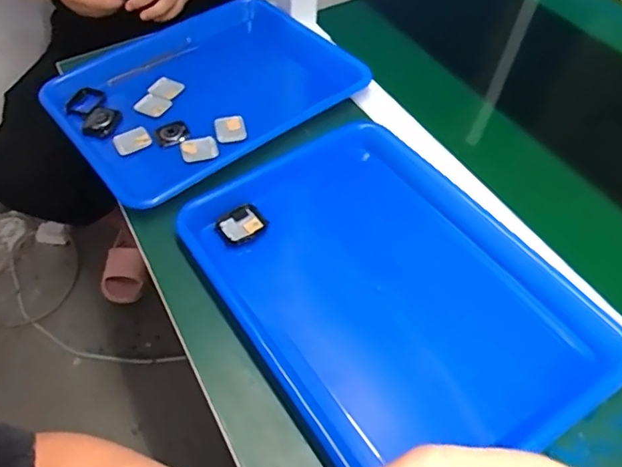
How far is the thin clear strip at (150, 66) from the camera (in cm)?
70.9
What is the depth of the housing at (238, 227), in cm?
52.7
